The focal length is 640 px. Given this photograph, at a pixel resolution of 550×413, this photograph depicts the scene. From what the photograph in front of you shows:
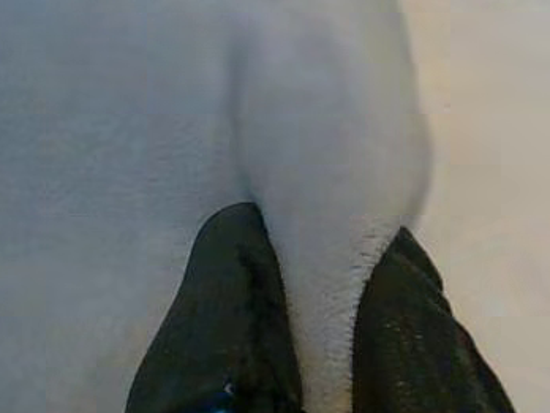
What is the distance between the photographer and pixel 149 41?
111 millimetres

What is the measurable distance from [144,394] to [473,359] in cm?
3.4

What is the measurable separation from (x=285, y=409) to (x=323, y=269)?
0.017m

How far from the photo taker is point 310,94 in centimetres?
9.5

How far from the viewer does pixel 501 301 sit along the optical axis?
1.080 feet

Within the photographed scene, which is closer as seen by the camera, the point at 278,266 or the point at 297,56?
the point at 278,266

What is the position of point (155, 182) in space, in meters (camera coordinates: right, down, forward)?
(-0.019, -0.004, 0.103)

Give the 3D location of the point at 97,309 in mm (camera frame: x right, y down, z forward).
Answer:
(-27, 15, 95)

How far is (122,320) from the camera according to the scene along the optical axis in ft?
0.309

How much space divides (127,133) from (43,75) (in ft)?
0.063

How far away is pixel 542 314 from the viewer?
321 mm

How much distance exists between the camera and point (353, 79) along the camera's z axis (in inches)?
3.84

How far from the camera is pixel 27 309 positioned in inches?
3.75

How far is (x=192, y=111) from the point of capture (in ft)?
0.344

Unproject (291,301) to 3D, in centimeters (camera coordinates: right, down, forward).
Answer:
(0.2, 1.1, 7.4)

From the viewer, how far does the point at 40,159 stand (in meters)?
0.105

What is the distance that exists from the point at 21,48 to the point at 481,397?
0.303 feet

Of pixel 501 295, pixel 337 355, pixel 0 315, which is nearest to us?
pixel 337 355

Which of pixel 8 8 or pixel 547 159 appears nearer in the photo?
pixel 8 8

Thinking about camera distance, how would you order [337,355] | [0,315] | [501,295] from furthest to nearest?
[501,295], [0,315], [337,355]
